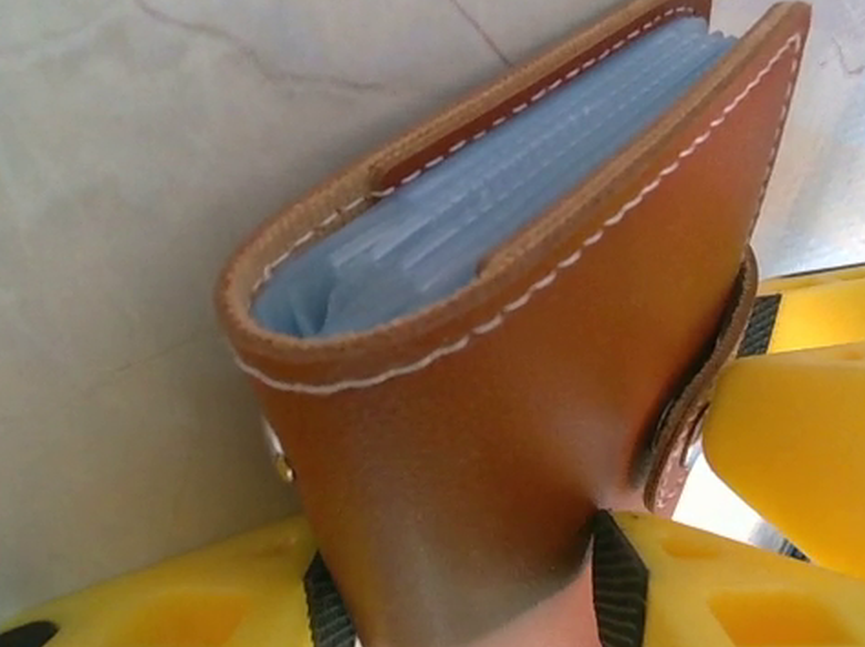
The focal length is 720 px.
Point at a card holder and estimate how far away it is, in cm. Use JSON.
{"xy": [466, 420], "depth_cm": 5.9}
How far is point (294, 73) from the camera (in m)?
0.061
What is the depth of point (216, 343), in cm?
6.7
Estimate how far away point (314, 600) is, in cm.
6.8
